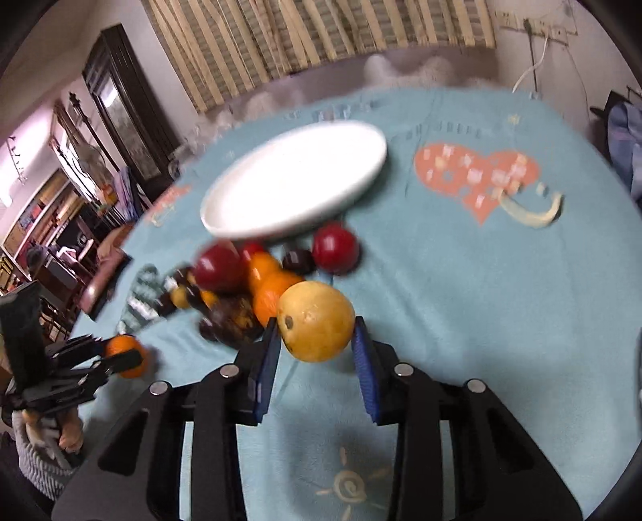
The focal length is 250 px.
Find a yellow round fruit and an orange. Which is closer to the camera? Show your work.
Yellow round fruit: at (315, 317), depth ≈ 10.0 cm
Orange: at (268, 293), depth ≈ 16.4 cm
Compare the depths: 10.0 < 16.4
Closer: yellow round fruit
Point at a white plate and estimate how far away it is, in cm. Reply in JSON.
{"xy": [315, 169], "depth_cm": 31.7}
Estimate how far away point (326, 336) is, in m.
0.099
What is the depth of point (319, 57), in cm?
64.5
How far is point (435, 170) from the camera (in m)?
0.231
